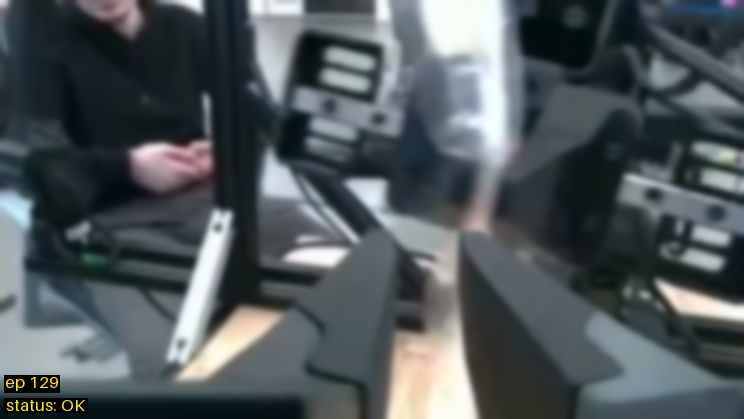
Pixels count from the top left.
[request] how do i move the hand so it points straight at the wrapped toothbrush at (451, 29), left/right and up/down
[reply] Correction is 0.3 inches to the right and 1.2 inches up.
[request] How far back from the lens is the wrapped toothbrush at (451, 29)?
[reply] Looks like 5.6 inches.
